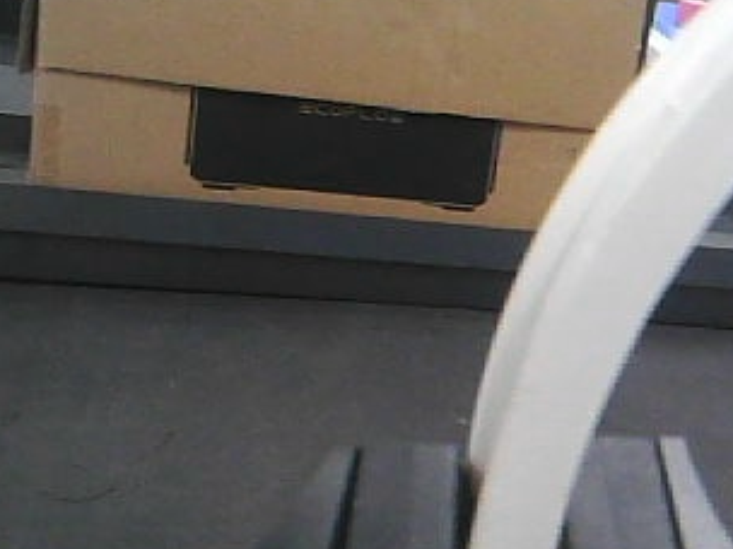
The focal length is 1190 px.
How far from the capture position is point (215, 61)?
2.893 ft

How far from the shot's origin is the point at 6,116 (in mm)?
1136

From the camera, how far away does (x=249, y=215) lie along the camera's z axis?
90.4 centimetres

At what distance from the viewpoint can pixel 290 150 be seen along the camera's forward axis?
0.914m

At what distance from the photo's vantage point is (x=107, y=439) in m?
0.756

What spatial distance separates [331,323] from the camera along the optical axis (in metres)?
0.919

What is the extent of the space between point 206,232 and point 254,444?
0.658 ft

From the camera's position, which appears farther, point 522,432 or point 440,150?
point 440,150

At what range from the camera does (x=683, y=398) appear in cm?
88.6

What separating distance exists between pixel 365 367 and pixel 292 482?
0.569 feet

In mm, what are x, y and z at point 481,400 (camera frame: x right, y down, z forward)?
(9, 10, 97)

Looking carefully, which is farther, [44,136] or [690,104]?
[44,136]

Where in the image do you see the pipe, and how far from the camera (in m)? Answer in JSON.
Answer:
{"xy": [575, 256], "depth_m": 0.089}

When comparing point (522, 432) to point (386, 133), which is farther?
point (386, 133)

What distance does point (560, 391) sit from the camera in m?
0.088

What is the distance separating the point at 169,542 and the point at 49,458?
0.342 ft

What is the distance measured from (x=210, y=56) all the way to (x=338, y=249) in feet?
0.569

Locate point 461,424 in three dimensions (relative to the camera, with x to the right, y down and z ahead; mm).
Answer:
(64, 101, 813)
